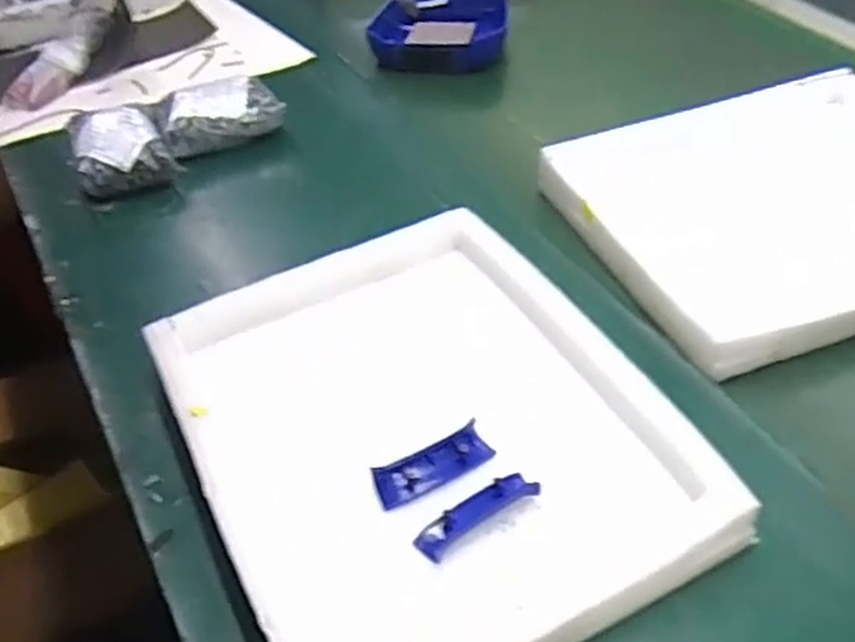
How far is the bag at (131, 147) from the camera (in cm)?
86.2
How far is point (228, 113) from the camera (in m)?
0.885
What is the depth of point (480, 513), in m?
0.525
